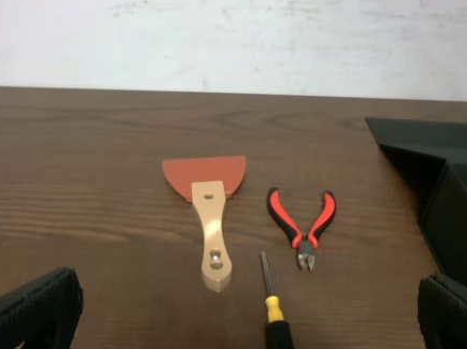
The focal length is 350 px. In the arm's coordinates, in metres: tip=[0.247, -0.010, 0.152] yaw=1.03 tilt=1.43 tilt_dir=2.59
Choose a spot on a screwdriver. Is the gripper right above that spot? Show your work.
Screwdriver: pixel (278, 337)
Where the gripper would land: below the picture
Gap right in the picture ~ 0.026 m
Gap up in the picture ~ 0.072 m
Picture right, in the arm's axes = (cos(yaw), sin(yaw)) = (cos(1.03), sin(1.03)) = (0.515, 0.857)
Picture up, in the arm's axes = (-sin(yaw), cos(yaw)) = (-0.857, 0.515)
Move = gap right * picture right + gap up * picture up = 0.026 * (0.515, 0.857) + 0.072 * (-0.857, 0.515) = (-0.048, 0.059) m
New position = tip + move = (0.247, -0.010) + (-0.048, 0.059) = (0.199, 0.049) m
Length of the move = sqrt((-0.048)**2 + 0.059**2) = 0.076 m
Lined up (within 0.02 m)? 0.076 >= 0.02, so no
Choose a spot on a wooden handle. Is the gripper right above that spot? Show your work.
Wooden handle: pixel (208, 189)
Where the gripper would land: below the picture
Gap right in the picture ~ -0.039 m
Gap up in the picture ~ 0.231 m
Picture right, in the arm's axes = (cos(yaw), sin(yaw)) = (cos(1.03), sin(1.03)) = (0.515, 0.857)
Picture up, in the arm's axes = (-sin(yaw), cos(yaw)) = (-0.857, 0.515)
Move = gap right * picture right + gap up * picture up = -0.039 * (0.515, 0.857) + 0.231 * (-0.857, 0.515) = (-0.218, 0.086) m
New position = tip + move = (0.247, -0.010) + (-0.218, 0.086) = (0.029, 0.076) m
Length of the move = sqrt((-0.218)**2 + 0.086**2) = 0.234 m
Lined up (within 0.02 m)? 0.234 >= 0.02, so no
